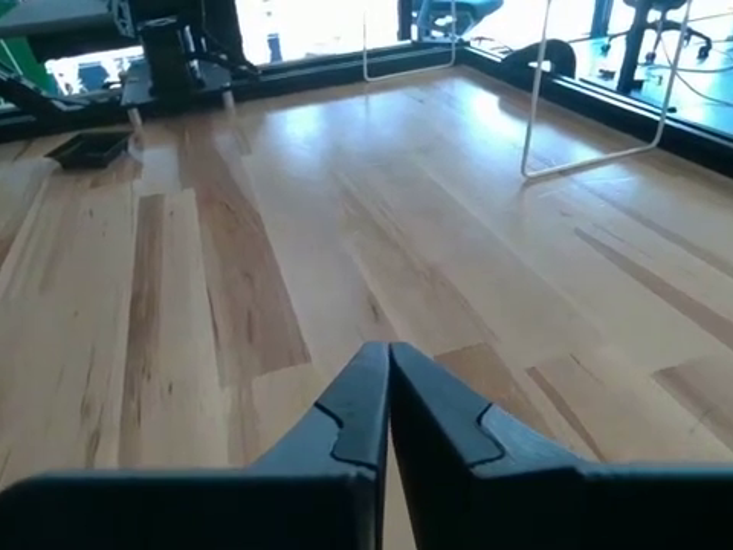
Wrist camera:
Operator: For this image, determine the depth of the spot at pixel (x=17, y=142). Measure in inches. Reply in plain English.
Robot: Measured from the camera, the spot at pixel (x=17, y=142) is 20.8 inches away.
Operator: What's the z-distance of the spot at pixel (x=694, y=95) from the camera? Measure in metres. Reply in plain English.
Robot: The spot at pixel (x=694, y=95) is at a depth of 2.918 metres.
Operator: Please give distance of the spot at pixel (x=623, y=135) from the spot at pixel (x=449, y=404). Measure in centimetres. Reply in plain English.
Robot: Measured point to point, the spot at pixel (x=623, y=135) and the spot at pixel (x=449, y=404) are 43.8 centimetres apart.
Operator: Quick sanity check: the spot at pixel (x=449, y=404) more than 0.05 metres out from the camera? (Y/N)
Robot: Y
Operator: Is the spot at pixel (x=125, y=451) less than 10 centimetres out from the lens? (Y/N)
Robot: N
